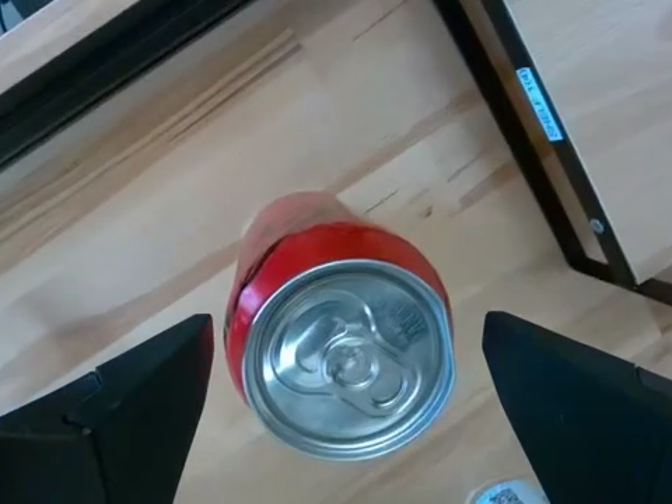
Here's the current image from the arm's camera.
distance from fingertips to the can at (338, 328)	5 millimetres
